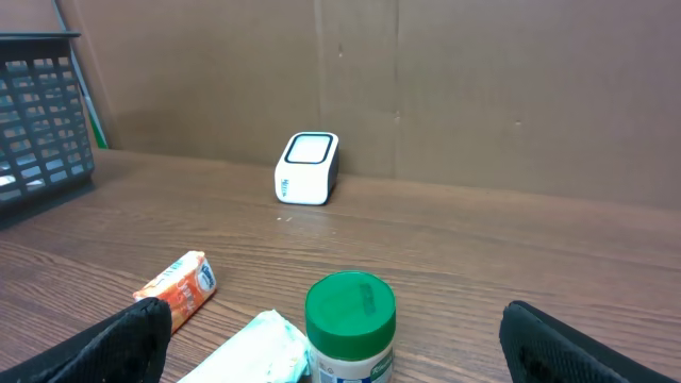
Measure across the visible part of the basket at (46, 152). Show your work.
Real size ≈ 26.1 cm
Edge pixels: (46, 33), (46, 194)
Size in pixels = 194 - 33 = 161 px
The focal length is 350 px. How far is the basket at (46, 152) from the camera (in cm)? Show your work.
Distance from the camera = focal length * real size / size in pixels = 350 * 26.1 / 161 = 56.7 cm
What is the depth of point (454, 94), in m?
0.555
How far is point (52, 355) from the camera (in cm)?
6.2
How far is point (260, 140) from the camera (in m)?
0.745
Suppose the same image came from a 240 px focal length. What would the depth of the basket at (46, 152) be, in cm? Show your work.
Distance from the camera = focal length * real size / size in pixels = 240 * 26.1 / 161 = 38.9 cm
